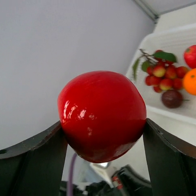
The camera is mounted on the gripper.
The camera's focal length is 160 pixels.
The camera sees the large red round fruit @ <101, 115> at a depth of 10.8 centimeters.
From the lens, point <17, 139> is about 63.5 centimeters away.
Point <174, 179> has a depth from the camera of 7.2 centimeters.
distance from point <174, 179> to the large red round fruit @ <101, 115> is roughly 5.6 centimeters
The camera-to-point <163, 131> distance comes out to 10.7 centimeters.
